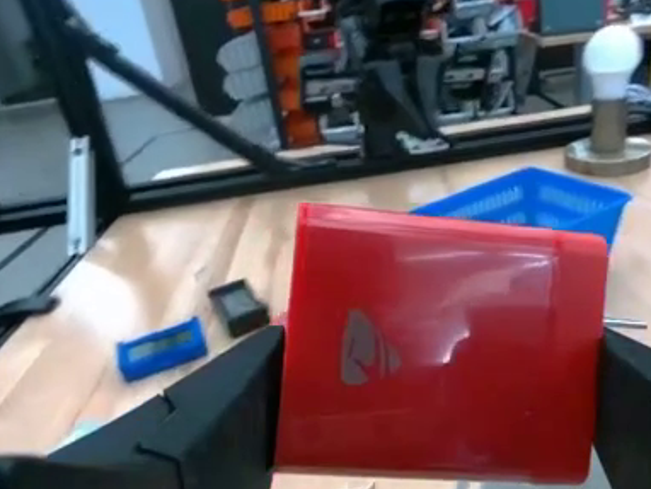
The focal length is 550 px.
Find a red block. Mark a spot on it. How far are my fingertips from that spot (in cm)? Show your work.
Where the fingertips would meet: at (431, 347), depth ≈ 10.9 cm
Red block: at (443, 363), depth ≈ 8.7 cm
Forward = object depth - fingertip depth = 8.7 - 10.9 = -2.2 cm
Right of the fingertips ≈ 0.0 cm
Down from the fingertips ≈ -0.1 cm
Distance = √(forward² + right² + down²) = √((-2.2)² + 0.0² + (-0.1)²) = 2.2 cm
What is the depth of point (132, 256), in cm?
59.5
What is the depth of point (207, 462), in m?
0.066
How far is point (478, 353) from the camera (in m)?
0.087
